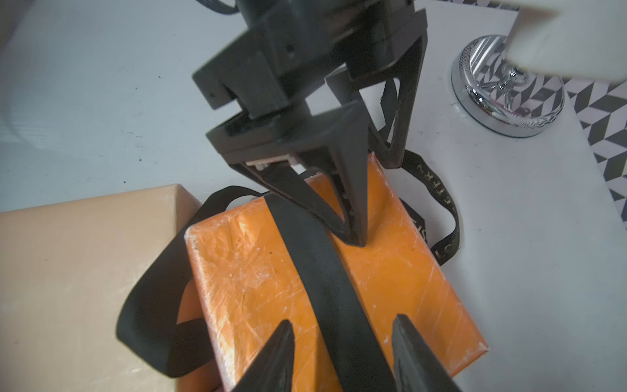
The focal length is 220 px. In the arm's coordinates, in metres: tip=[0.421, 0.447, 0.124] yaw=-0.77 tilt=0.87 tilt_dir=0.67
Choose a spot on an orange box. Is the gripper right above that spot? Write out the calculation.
Orange box: at (251, 290)
Spot straight below the gripper: (317, 321)
Offset right in the image ≈ -0.035 m
Offset up in the image ≈ 0.013 m
Image right, in the arm's axes = (cos(yaw), sin(yaw)) = (cos(-0.77), sin(-0.77)) = (0.718, -0.696)
Image up, in the arm's axes = (-sin(yaw), cos(yaw)) = (0.696, 0.718)
Move = offset right · image right + offset up · image up = -0.035 · (0.718, -0.696) + 0.013 · (0.696, 0.718) = (-0.016, 0.034) m
Target = tip + move = (0.421, 0.447) + (-0.016, 0.034) = (0.405, 0.481) m
Length of the move = √((-0.016)² + 0.034²) = 0.038 m
Lined up (within 0.02 m)? 0.038 ≥ 0.02, so no
